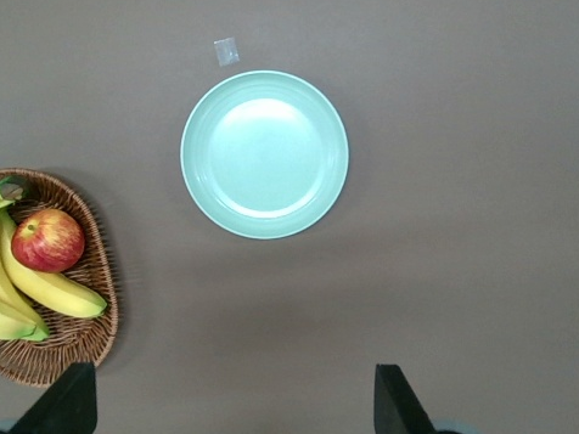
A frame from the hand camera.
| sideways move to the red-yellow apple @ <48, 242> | 23.5 centimetres to the left |
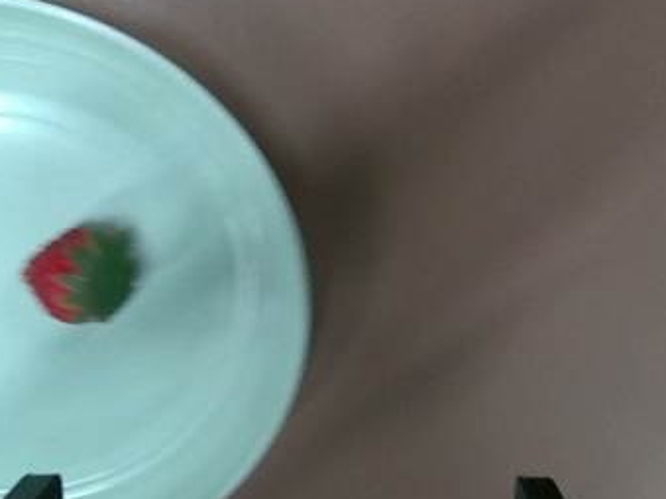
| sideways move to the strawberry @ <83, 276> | 6.6 centimetres to the left |
